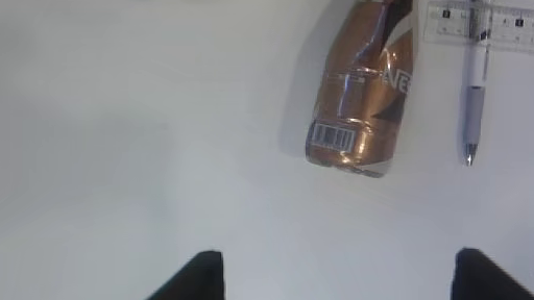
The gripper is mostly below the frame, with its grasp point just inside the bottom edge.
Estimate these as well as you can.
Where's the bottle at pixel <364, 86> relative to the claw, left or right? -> From what I can see, right.
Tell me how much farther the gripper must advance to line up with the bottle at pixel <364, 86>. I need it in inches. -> That'd be 8.1 in.
